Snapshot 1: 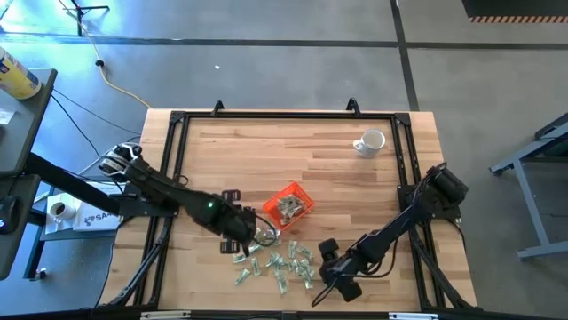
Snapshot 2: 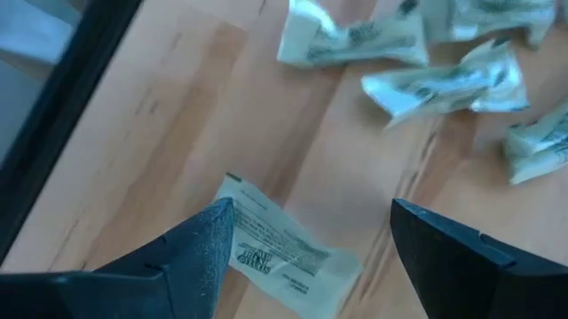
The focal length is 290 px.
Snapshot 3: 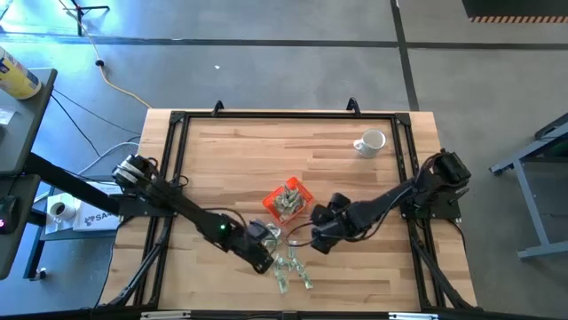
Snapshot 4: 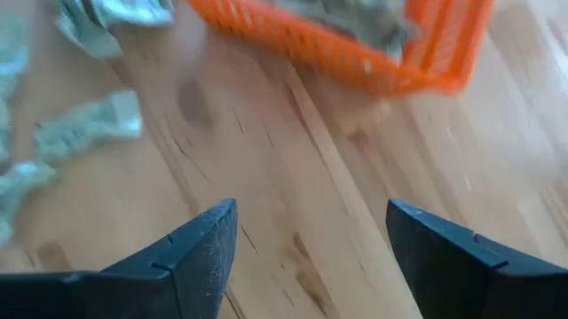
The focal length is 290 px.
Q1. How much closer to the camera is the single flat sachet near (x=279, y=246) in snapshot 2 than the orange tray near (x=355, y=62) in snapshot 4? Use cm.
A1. 3.2 cm.

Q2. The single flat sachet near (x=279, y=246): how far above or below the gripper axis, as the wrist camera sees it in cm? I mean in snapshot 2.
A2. Down: 1.6 cm.

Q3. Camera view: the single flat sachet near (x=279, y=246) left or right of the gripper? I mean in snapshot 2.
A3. Left.

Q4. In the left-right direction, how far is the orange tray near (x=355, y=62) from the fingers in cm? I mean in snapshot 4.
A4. Right: 2.3 cm.

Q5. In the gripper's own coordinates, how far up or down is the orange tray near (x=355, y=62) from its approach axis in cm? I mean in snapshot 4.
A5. Up: 5.1 cm.

